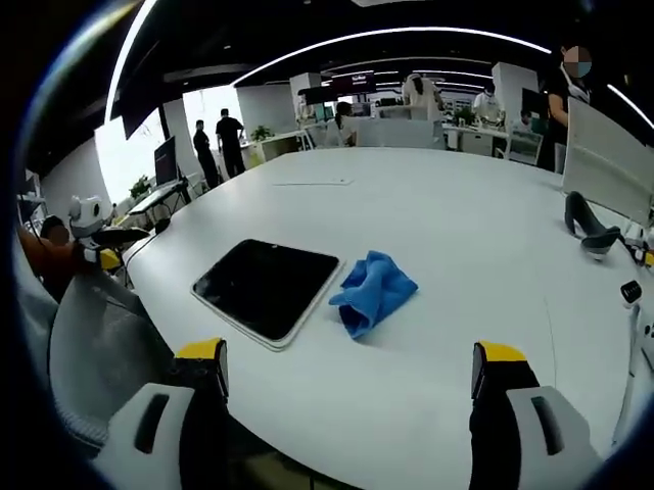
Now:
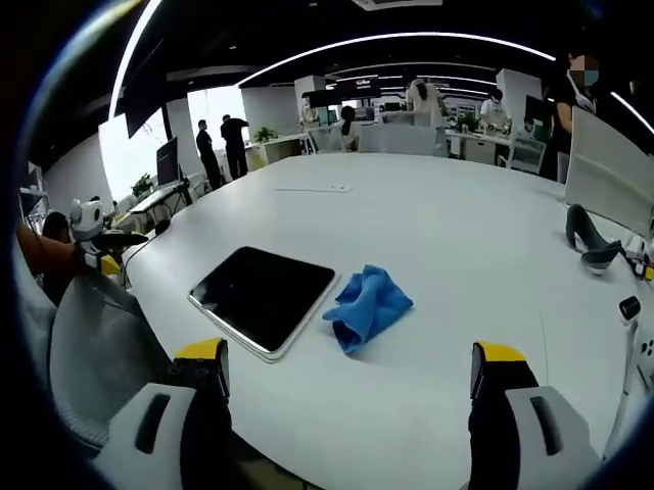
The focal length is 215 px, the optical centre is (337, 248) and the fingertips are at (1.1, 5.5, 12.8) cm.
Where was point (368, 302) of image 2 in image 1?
[374, 287]
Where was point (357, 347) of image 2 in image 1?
[365, 331]
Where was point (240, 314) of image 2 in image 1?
[244, 307]
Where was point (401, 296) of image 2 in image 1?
[405, 281]
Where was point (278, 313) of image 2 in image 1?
[283, 302]
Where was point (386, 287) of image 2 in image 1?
[391, 272]
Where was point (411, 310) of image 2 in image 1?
[416, 294]
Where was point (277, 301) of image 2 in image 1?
[282, 291]
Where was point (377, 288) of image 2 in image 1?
[382, 273]
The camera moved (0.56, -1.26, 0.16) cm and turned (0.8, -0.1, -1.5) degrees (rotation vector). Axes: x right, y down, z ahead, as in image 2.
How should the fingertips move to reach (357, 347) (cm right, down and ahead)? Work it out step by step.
In image 1: (365, 331)
Lens distortion: too large to triangulate
Estimated depth ≈ 20.0 cm
Right of the camera ≈ 2.0 cm
Down from the camera ≈ 10.0 cm
From the fingertips = (right, down, depth) - fingertips = (2.0, 10.0, 20.0) - (1.1, 5.5, 12.8) = (0.9, 4.5, 7.2) cm
If I closed now, would that point be between the fingertips? no
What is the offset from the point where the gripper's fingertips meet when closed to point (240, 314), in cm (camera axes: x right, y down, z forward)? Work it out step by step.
In image 1: (244, 307)
Lens distortion: too large to triangulate
Estimated depth ≈ 26.5 cm
Right of the camera ≈ -13.4 cm
Down from the camera ≈ 9.2 cm
From the fingertips = (right, down, depth) - fingertips = (-13.4, 9.2, 26.5) - (1.1, 5.5, 12.8) = (-14.5, 3.7, 13.7) cm
If I closed now, would that point be between the fingertips? no
